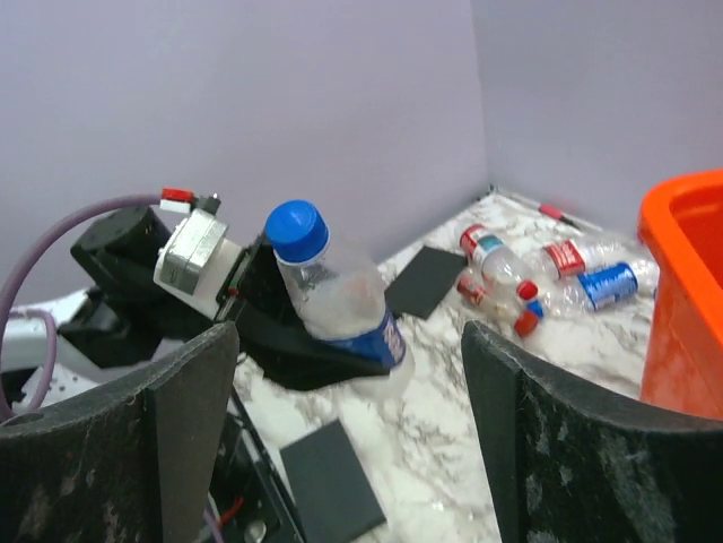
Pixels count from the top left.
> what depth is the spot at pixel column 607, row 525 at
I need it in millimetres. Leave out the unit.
65
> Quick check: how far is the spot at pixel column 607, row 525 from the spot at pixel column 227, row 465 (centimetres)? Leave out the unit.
61
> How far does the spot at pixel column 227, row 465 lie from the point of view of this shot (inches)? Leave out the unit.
23
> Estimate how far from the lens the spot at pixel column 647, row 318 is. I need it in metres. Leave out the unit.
0.68
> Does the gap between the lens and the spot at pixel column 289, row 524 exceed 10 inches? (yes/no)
Yes.
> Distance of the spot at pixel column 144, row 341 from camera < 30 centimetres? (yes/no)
No.
